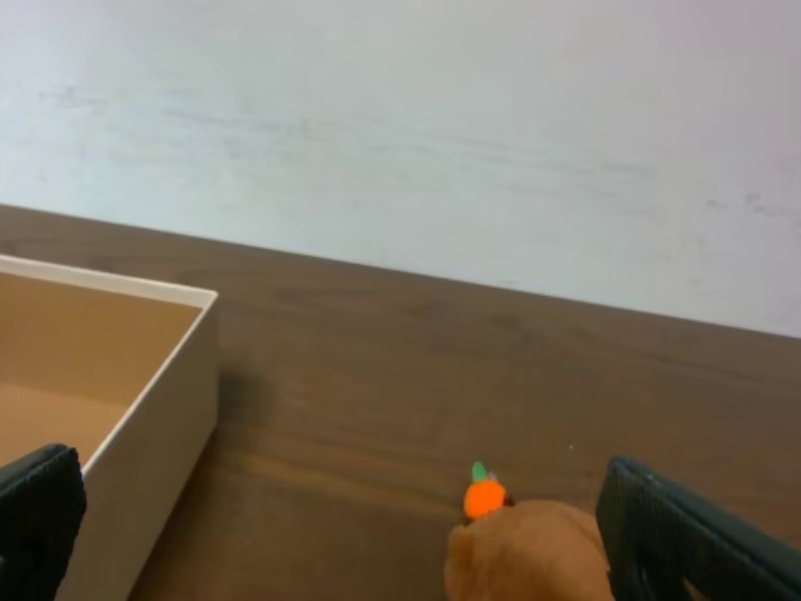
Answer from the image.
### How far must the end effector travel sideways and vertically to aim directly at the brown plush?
7.8 centimetres to the right / 11.1 centimetres down.

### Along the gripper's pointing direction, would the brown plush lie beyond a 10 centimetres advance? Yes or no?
No.

